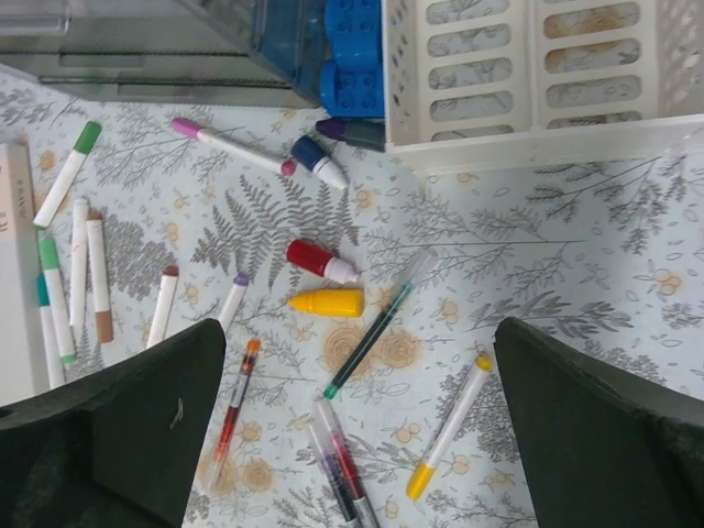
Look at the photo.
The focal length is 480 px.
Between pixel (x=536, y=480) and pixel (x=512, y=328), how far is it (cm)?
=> Approximately 4.0 centimetres.
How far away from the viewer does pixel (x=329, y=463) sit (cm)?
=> Approximately 38.2 centimetres.
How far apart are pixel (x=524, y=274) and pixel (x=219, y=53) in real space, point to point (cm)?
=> Approximately 24.7 centimetres.
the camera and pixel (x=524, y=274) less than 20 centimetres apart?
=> Nope.
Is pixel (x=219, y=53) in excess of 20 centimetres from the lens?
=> Yep.
